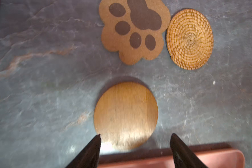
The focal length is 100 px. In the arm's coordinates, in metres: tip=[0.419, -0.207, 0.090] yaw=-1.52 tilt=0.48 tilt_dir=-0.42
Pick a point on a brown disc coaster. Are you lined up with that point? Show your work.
Brown disc coaster: pixel (125, 112)
Where the gripper would land: (125, 114)
Error right in the picture ≈ 0.001 m
Error up in the picture ≈ 0.004 m
Picture right, in the arm's axes = (cos(yaw), sin(yaw)) = (cos(-1.52), sin(-1.52)) = (0.051, -0.999)
Picture up, in the arm's axes = (-sin(yaw), cos(yaw)) = (0.999, 0.051)
Move = error right × picture right + error up × picture up = 0.001 × (0.051, -0.999) + 0.004 × (0.999, 0.051) = (0.004, -0.001) m
Goal = tip + move = (0.419, -0.207) + (0.004, -0.001) = (0.423, -0.208) m
Length of the move = √(0.004² + (-0.001)²) = 0.004 m
Lined up (within 0.02 m)? 0.004 < 0.02, so yes
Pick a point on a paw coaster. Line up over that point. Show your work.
Paw coaster: pixel (133, 49)
Where the gripper would land: (125, 114)
Error right in the picture ≈ 0.014 m
Error up in the picture ≈ 0.103 m
Picture right, in the arm's axes = (cos(yaw), sin(yaw)) = (cos(-1.52), sin(-1.52)) = (0.051, -0.999)
Picture up, in the arm's axes = (-sin(yaw), cos(yaw)) = (0.999, 0.051)
Move = error right × picture right + error up × picture up = 0.014 × (0.051, -0.999) + 0.103 × (0.999, 0.051) = (0.104, -0.009) m
Goal = tip + move = (0.419, -0.207) + (0.104, -0.009) = (0.523, -0.216) m
Length of the move = √(0.104² + (-0.009)²) = 0.104 m
Lined up already (within 0.02 m)? 0.104 ≥ 0.02, so no
